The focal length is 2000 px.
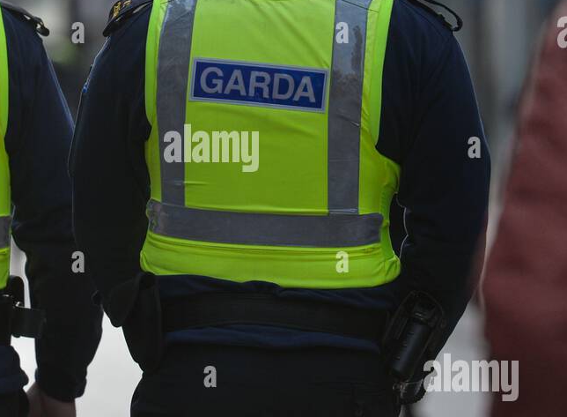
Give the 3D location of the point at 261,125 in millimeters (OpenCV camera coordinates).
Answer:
(-44, -161, 3880)

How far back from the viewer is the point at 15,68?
419 centimetres

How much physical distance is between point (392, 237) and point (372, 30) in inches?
18.4

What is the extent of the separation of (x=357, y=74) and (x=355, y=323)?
0.49 metres

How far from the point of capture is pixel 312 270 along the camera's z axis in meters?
3.85

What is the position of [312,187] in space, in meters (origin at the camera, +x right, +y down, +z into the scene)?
(0.06, -0.04, 3.89)

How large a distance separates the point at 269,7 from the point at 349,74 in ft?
0.71

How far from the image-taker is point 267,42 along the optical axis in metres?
3.91

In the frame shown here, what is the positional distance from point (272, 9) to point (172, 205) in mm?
440

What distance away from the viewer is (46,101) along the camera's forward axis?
4.22 metres

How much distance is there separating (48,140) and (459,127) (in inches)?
35.3

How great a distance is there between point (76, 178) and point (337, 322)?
614mm

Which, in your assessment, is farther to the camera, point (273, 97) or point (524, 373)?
point (273, 97)

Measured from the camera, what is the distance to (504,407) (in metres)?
2.67

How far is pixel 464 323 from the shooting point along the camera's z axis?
14.6m

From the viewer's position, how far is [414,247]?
400 cm

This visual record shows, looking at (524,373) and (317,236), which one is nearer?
(524,373)

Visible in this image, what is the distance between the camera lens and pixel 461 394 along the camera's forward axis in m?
11.5

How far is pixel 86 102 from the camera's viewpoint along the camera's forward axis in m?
3.94

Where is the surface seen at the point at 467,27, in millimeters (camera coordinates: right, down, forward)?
(2133, -2099, 23339)
